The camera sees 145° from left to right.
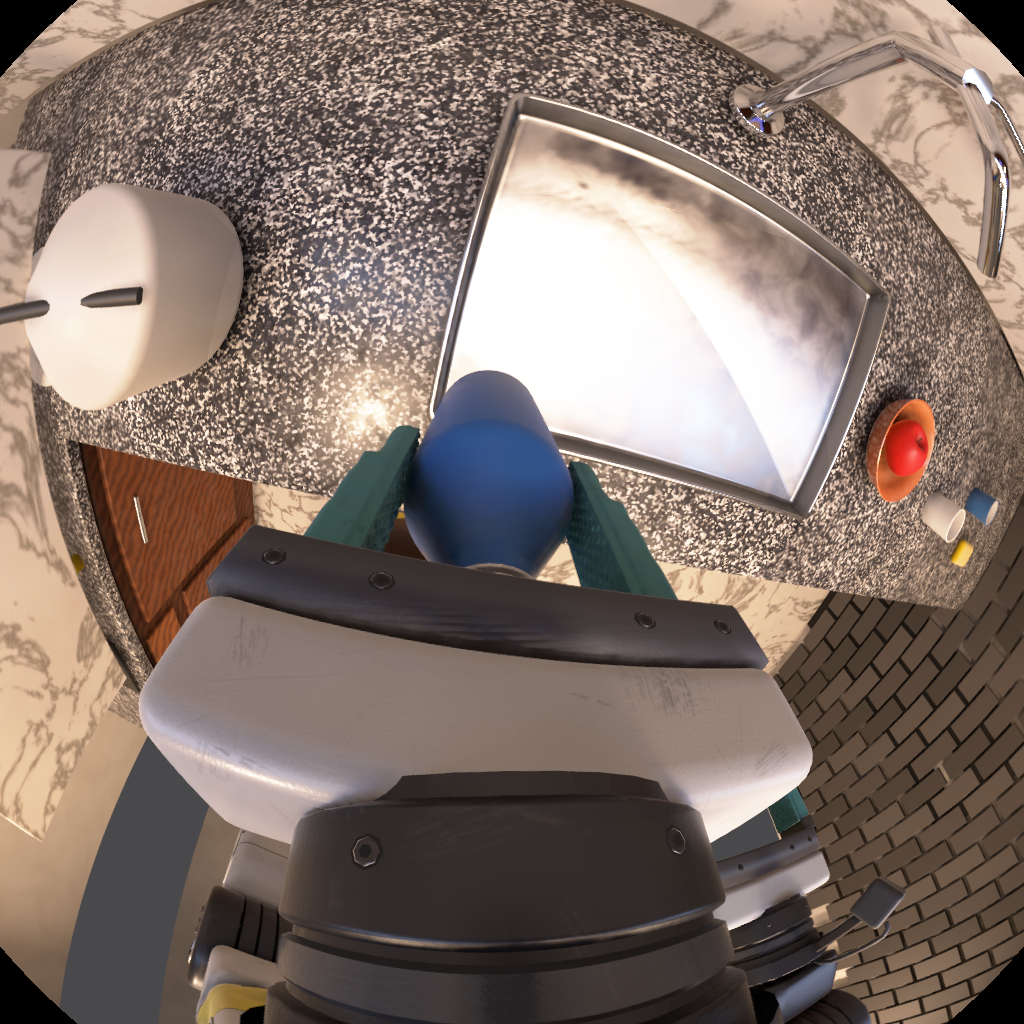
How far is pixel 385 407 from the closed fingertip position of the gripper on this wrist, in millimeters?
329

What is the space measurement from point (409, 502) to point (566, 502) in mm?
58

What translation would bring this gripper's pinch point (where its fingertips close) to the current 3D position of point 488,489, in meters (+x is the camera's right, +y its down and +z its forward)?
(0.002, 0.014, -0.059)

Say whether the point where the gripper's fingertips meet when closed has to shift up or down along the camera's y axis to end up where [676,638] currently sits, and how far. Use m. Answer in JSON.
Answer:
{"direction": "down", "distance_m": 0.045}

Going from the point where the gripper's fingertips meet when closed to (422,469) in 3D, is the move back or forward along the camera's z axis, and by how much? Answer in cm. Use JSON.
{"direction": "back", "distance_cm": 4.2}

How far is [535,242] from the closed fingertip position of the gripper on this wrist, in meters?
0.322

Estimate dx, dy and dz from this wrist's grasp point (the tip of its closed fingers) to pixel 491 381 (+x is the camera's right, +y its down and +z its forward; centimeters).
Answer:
(-0.2, -5.4, 3.7)

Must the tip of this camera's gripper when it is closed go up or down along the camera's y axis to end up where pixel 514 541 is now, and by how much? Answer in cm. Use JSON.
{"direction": "down", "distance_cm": 2.9}

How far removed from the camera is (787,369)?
43.4cm

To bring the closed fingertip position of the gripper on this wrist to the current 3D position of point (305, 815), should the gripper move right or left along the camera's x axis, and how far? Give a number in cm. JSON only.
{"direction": "left", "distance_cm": 1.8}

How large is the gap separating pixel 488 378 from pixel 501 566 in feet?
0.529

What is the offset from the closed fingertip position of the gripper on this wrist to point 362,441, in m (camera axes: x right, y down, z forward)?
(-0.178, -0.068, 0.296)

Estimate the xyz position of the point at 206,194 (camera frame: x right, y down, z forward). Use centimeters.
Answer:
(-39.0, -40.6, 29.5)

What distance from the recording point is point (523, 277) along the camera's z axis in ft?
1.253

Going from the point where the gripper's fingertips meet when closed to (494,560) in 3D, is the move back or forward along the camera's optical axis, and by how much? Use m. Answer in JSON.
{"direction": "back", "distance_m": 0.078}

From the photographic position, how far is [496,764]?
42mm

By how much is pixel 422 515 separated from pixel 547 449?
5.1 cm

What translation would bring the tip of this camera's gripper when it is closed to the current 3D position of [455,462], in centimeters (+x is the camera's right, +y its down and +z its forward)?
(-0.9, 0.4, -5.0)

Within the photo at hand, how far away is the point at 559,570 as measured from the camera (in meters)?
1.717

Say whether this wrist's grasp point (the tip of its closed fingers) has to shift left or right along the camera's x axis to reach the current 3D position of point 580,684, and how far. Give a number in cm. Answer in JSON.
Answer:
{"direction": "right", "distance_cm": 2.0}
